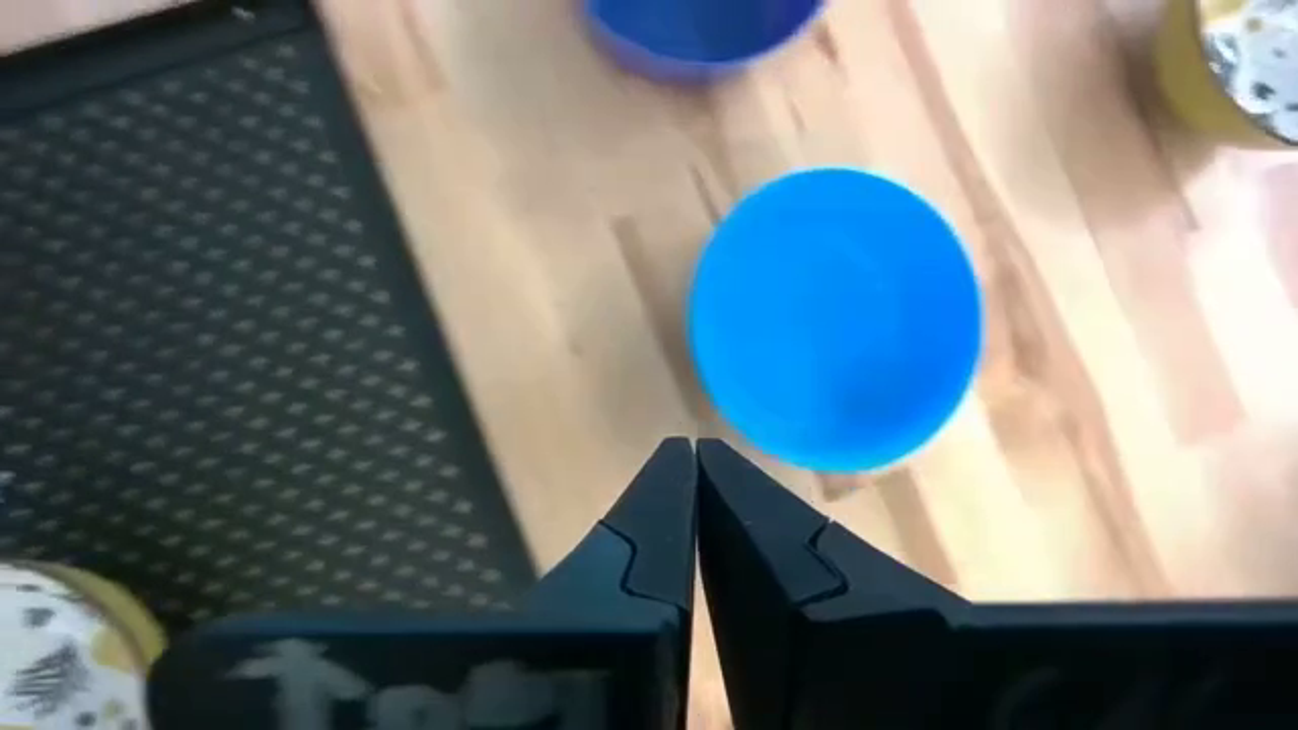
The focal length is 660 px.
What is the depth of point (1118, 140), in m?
0.33
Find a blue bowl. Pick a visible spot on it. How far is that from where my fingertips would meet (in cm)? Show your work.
Where the fingertips would meet: pixel (709, 475), depth ≈ 10.9 cm
Blue bowl: pixel (836, 303), depth ≈ 30.2 cm
Forward = object depth − fingertip depth = 30.2 − 10.9 = 19.3 cm
Right of the fingertips ≈ 7.7 cm
Down from the fingertips ≈ -4.6 cm
Straight-line distance = √(forward² + right² + down²) = √(19.3² + 7.7² + (-4.6)²) = 21.3 cm
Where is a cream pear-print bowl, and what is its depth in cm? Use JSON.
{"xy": [78, 629], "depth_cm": 24.9}
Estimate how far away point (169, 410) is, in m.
0.27
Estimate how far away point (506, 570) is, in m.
0.28
